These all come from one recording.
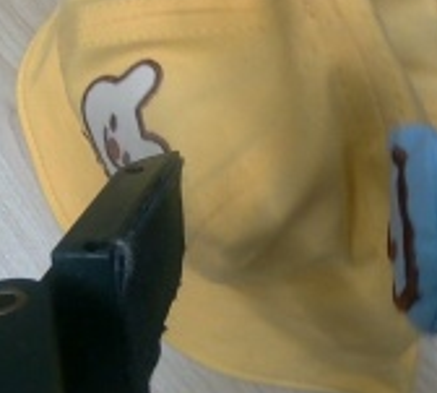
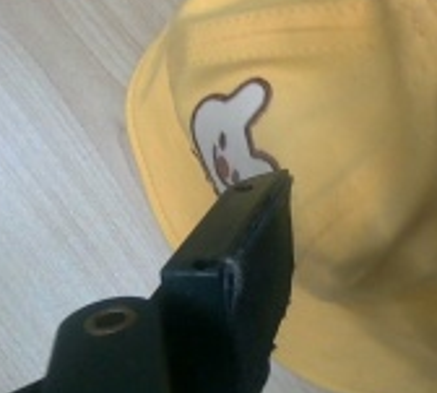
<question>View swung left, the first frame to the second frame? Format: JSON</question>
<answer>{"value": "yes"}</answer>
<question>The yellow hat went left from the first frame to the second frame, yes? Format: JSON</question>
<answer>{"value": "no"}</answer>
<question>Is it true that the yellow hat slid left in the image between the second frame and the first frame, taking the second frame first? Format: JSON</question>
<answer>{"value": "yes"}</answer>
